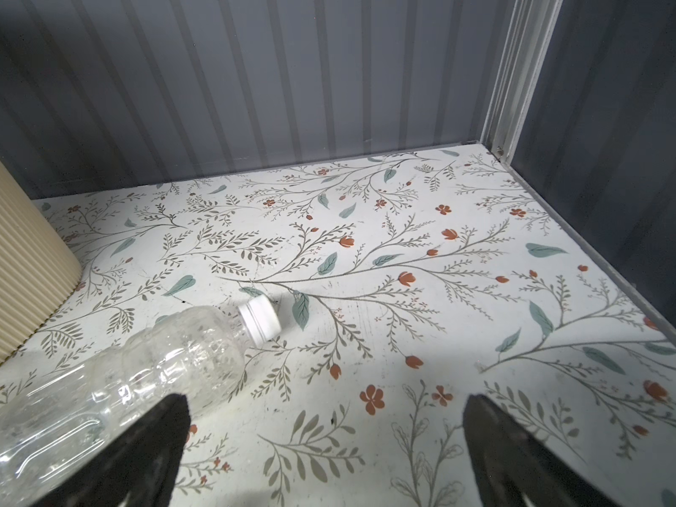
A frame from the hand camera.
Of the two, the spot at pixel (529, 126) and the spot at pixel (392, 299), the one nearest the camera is the spot at pixel (392, 299).
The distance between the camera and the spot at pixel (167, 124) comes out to 16.2 inches.
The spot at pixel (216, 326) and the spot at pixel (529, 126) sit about 18.2 inches from each other.
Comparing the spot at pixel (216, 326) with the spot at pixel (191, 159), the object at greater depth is the spot at pixel (191, 159).
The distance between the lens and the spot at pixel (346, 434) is 7.1 inches.
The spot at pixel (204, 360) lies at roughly 6.8 inches from the camera.
